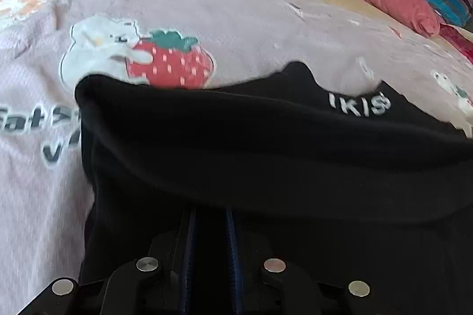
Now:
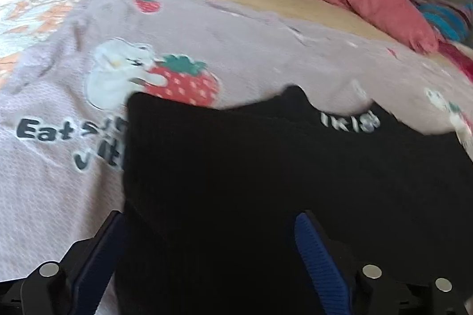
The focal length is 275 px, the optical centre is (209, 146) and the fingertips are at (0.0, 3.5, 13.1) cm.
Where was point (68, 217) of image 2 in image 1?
[33, 221]
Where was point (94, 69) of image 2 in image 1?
[72, 48]
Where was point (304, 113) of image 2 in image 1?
[307, 93]
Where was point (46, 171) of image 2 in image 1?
[12, 167]
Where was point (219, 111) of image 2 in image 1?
[206, 92]
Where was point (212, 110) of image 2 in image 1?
[198, 90]
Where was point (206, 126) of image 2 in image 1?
[185, 110]
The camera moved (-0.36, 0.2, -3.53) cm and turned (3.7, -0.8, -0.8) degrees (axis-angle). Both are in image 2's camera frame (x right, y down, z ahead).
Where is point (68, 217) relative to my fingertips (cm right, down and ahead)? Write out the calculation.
In image 1: (33, 221)
Lens distortion: too large to triangulate
Depth ≈ 15.9 cm
Right of the camera ≈ -9.2 cm
Down from the camera ≈ 4.6 cm
Offset = (right, down, depth) - fingertips = (-9.2, 4.6, 15.9) - (0.0, 3.5, 13.1) = (-9.2, 1.1, 2.8) cm
Is that point where the fingertips would close? no
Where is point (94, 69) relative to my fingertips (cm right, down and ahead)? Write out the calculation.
In image 1: (72, 48)
Lens distortion: too large to triangulate
Depth ≈ 27.5 cm
Right of the camera ≈ -12.7 cm
Down from the camera ≈ -8.5 cm
Offset = (right, down, depth) - fingertips = (-12.7, -8.5, 27.5) - (0.0, 3.5, 13.1) = (-12.7, -12.0, 14.4) cm
Is that point where the fingertips would close? no
